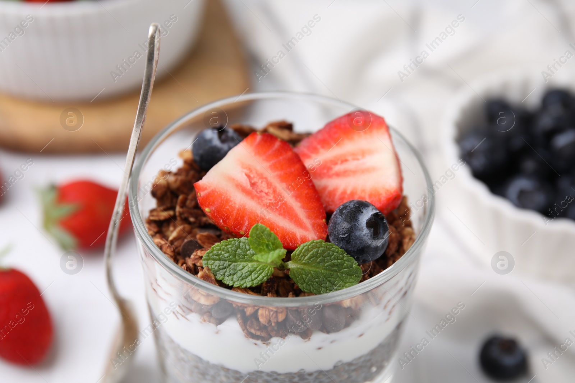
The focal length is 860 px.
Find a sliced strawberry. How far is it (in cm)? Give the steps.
Pixel: (264, 192)
Endpoints: (210, 169), (325, 219)
Size in the image = sqrt((325 - 210)^2 + (219 - 169)^2) = 125 px
Physical size: about 3.4 cm
Distance from the camera = focal length * physical size / size in the image = 860 * 3.4 / 125 = 23.4 cm
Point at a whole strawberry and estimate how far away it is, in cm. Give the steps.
Pixel: (80, 213)
Endpoints: (44, 209), (130, 220)
Size in the image = sqrt((130 - 44)^2 + (220 - 209)^2) = 87 px
Physical size: about 3.4 cm
Distance from the camera = focal length * physical size / size in the image = 860 * 3.4 / 87 = 33.6 cm
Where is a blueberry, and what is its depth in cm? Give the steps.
Pixel: (359, 230)
Endpoints: (338, 207), (381, 255)
Size in the image = sqrt((381 - 338)^2 + (255 - 207)^2) = 64 px
Physical size: about 1.7 cm
Distance from the camera = focal length * physical size / size in the image = 860 * 1.7 / 64 = 22.8 cm
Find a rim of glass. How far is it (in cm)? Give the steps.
Pixel: (261, 298)
Endpoints: (130, 186), (422, 246)
Size in the image = sqrt((422 - 130)^2 + (246 - 186)^2) = 298 px
Physical size: about 7.6 cm
Distance from the camera = focal length * physical size / size in the image = 860 * 7.6 / 298 = 21.9 cm
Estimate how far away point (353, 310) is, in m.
0.217
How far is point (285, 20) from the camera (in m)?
0.430
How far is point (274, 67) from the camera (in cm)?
42.4
